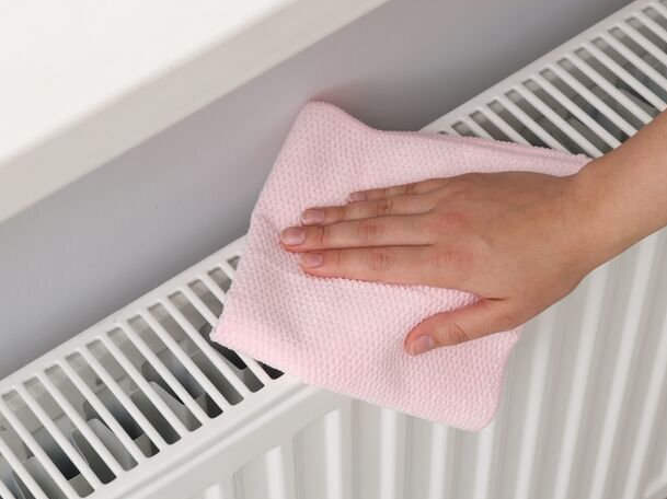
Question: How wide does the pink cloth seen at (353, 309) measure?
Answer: Approximately 0.208 m.

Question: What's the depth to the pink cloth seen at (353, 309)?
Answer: The pink cloth seen at (353, 309) sits about 1.051 m away.

